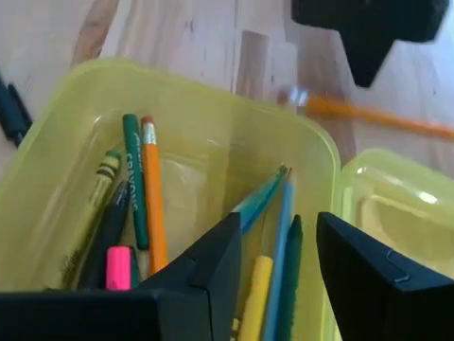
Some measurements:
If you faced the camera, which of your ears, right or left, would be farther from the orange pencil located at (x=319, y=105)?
right
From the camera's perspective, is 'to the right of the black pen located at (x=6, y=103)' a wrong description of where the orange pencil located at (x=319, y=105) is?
no
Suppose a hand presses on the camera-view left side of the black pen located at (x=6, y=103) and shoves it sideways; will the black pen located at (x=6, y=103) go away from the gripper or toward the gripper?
toward the gripper
